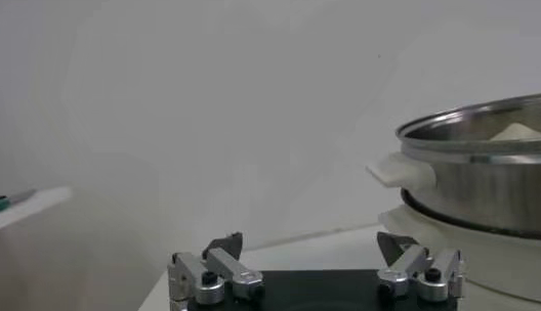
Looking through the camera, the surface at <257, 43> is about 62 centimeters away.
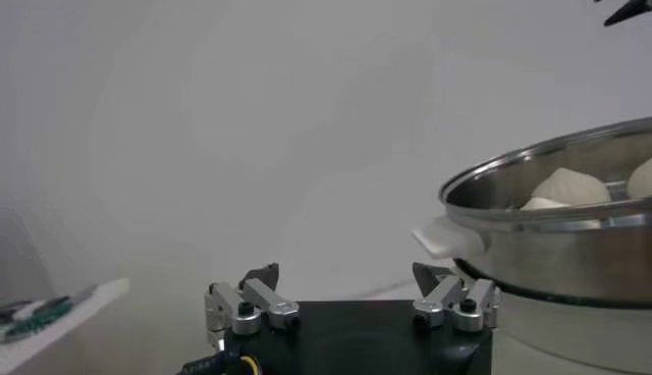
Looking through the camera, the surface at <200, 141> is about 63 centimeters away.
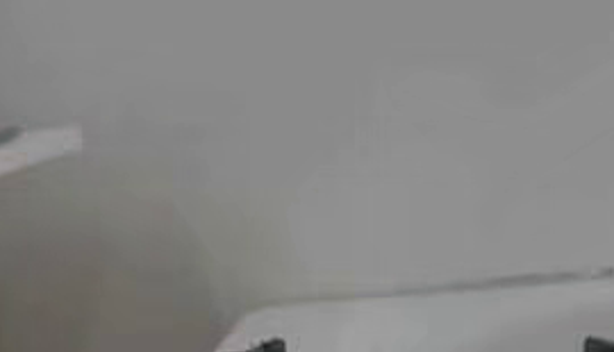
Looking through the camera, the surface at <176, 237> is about 77 centimeters away.
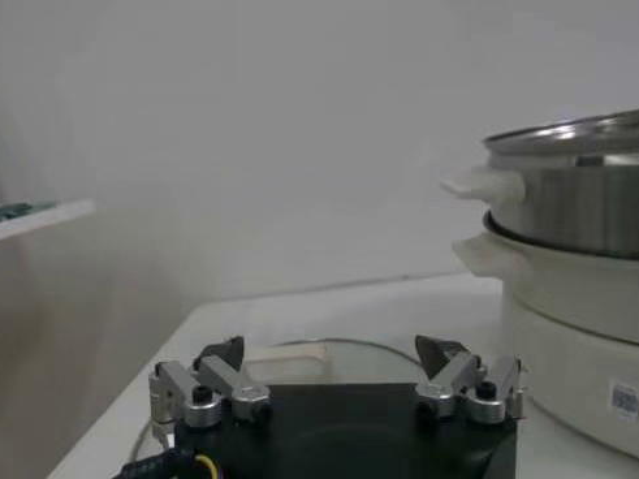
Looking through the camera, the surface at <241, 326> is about 61 centimeters away.
